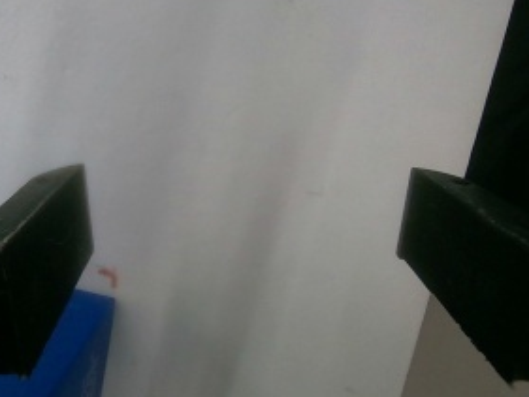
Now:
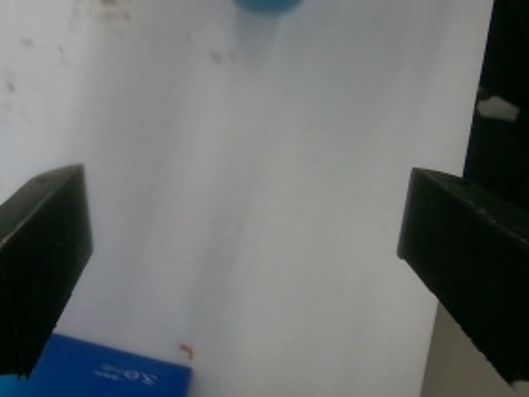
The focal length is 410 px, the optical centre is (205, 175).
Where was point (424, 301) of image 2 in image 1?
hidden
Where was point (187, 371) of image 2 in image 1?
[110, 304]
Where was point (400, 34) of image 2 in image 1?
out of view
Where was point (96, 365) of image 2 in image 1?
out of view
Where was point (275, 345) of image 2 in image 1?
[228, 269]
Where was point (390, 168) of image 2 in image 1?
[401, 16]
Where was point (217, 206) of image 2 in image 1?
[145, 75]
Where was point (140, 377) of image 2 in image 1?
hidden
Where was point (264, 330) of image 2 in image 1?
[213, 249]
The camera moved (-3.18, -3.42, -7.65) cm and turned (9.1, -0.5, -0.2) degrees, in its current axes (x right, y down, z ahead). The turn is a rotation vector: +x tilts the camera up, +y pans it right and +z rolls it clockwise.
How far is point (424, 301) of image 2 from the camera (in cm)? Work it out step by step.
Match in image 1: hidden, so can't triangulate
Depth by eye ≈ 25.1 cm
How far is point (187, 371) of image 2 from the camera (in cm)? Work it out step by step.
Match in image 1: (110, 304)
Lens distortion: small
With the camera's turn undone = (110, 304) rotated by (-9.1, 0.5, 0.2) degrees = (107, 379)
Disparity in x = 107 - 187 = -80 px
Pixels from centre = 107 - 205 = -98 px
Depth = (focal length × move right - pixels from centre × move ahead) / disparity = (410 × (-3.18) - (-98) × (-7.65)) / (-80) = (-1303.8 - 749.7) / (-80) = -2053.5 / (-80) = 25.7 cm
